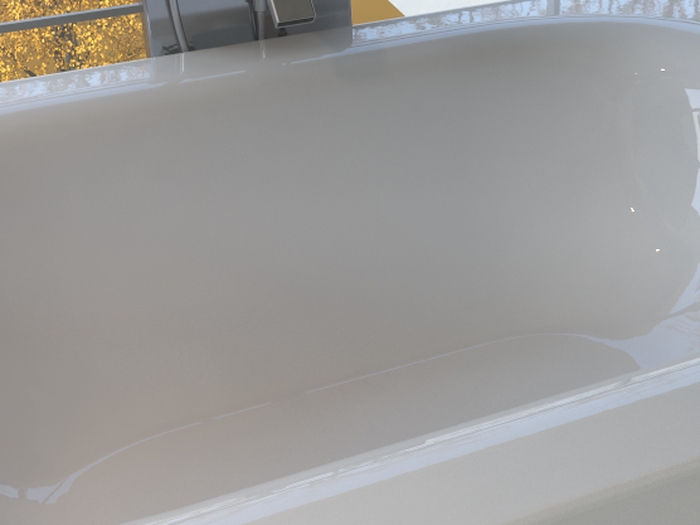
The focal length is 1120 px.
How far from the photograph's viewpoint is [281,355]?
6.44 feet

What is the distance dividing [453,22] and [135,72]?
61 cm

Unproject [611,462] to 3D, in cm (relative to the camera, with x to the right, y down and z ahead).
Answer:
(24, 19, 103)

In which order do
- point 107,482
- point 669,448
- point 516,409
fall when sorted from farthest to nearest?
point 107,482, point 516,409, point 669,448

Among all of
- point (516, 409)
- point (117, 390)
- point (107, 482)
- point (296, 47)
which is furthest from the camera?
point (296, 47)

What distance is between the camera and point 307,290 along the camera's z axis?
200cm

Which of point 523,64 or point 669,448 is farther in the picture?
point 523,64

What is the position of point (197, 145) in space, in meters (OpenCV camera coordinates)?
(-0.26, -0.20, 1.93)

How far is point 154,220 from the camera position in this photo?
192cm

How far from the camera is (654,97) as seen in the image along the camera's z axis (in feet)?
6.73

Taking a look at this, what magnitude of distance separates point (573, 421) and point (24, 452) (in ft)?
3.31

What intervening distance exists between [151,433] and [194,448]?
8 cm

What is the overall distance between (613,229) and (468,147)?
314 mm

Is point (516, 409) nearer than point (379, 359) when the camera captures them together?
Yes

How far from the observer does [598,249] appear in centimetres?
209

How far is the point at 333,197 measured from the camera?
2012 millimetres

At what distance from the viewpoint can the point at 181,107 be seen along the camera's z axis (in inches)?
75.3

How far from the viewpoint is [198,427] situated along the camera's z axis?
1872 millimetres

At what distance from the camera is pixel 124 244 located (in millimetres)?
1909

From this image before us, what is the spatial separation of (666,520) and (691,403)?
121mm

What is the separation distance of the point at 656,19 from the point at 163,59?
93 centimetres

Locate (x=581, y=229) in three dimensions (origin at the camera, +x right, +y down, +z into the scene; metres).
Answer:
(0.44, -0.06, 2.10)

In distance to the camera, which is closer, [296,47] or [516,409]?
[516,409]
